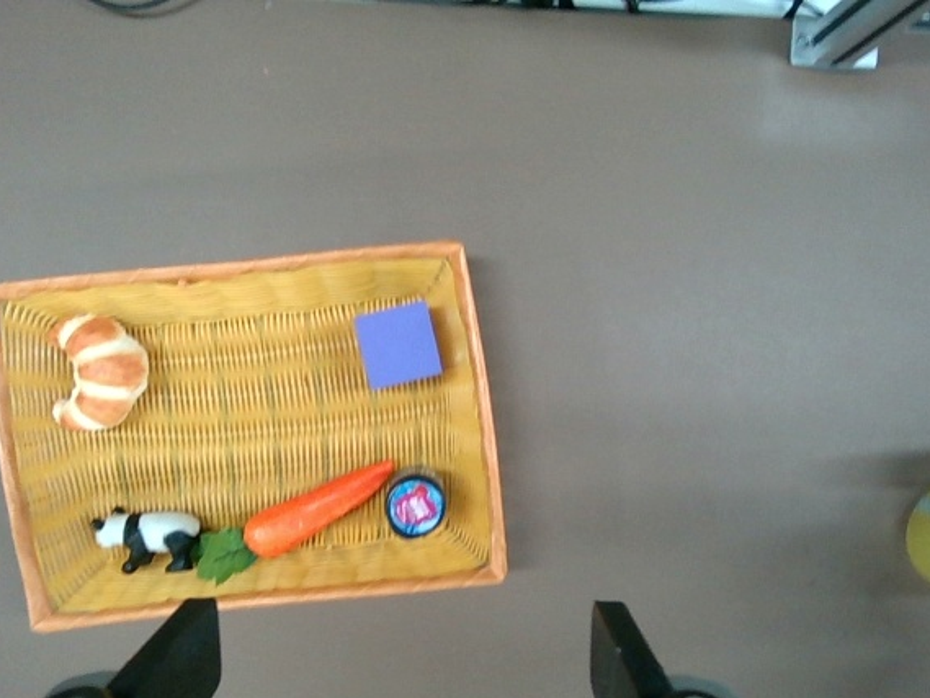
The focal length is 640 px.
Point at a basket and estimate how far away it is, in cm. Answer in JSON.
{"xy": [260, 409], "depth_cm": 57.1}
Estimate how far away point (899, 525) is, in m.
0.600
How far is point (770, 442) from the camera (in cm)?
59.3
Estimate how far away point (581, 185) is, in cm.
57.9
